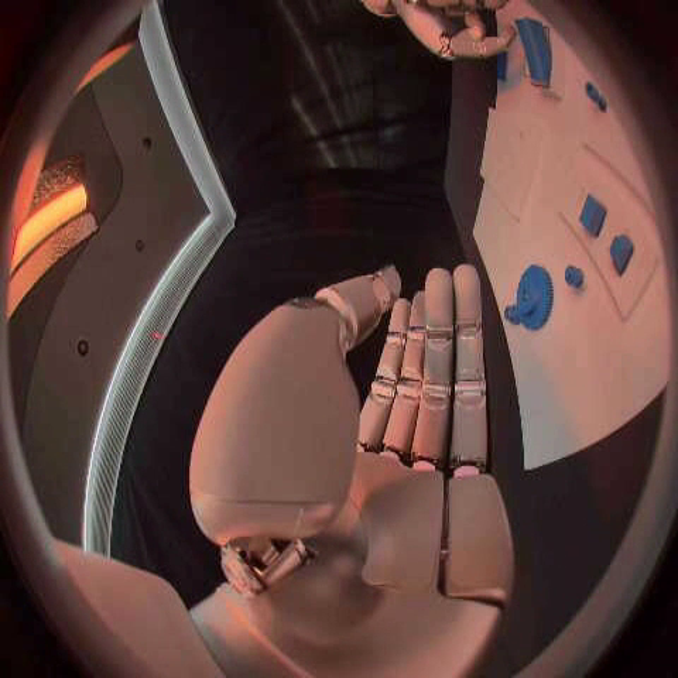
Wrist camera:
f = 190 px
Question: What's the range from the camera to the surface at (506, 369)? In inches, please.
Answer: 9.0 in

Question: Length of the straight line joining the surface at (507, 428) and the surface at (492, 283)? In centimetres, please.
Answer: 20.2 cm

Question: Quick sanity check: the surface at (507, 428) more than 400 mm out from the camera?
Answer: nope

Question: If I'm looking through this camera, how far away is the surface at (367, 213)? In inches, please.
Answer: 28.4 in

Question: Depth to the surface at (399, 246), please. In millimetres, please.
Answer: 590 mm

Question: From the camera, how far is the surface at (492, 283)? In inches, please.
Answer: 10.9 in

